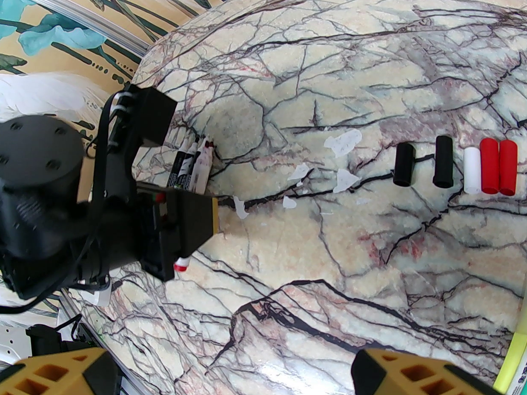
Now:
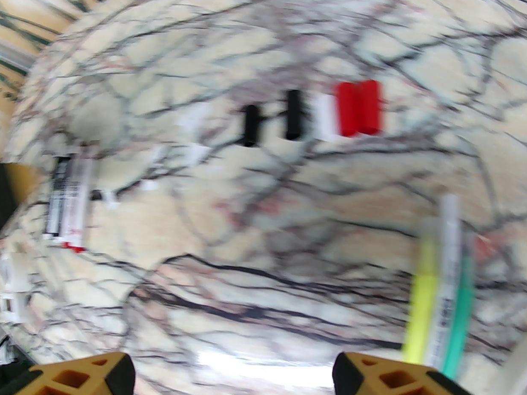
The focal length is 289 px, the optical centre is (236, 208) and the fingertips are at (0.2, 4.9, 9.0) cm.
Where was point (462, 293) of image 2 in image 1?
out of view
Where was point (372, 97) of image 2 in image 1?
[512, 158]
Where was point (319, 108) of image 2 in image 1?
[465, 159]
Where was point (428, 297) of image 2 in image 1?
[518, 355]
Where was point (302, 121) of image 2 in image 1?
[454, 172]
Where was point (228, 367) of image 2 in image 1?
out of view
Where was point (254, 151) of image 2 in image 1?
[405, 191]
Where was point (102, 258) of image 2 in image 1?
[221, 266]
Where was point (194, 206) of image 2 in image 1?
[336, 234]
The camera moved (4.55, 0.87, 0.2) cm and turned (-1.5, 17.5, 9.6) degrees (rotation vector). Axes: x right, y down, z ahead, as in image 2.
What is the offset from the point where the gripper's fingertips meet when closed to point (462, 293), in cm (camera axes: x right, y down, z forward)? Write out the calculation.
In image 1: out of view, so can't triangulate
Estimated depth ~ 12.5 cm
Right of the camera ~ 13.8 cm
Down from the camera ~ 5.2 cm
From the fingertips = (right, down, depth) - fingertips = (13.8, 5.2, 12.5) - (0.2, 4.9, 9.0) = (13.6, 0.3, 3.5) cm
Between the fingers? no
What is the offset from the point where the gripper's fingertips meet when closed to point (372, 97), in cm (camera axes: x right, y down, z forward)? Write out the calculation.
In image 1: (512, 158)
Lens distortion: too large to triangulate
Estimated depth ~ 16.7 cm
Right of the camera ~ 9.2 cm
Down from the camera ~ -7.5 cm
From the fingertips = (right, down, depth) - fingertips = (9.2, -7.5, 16.7) - (0.2, 4.9, 9.0) = (9.0, -12.4, 7.7) cm
Between the fingers? no
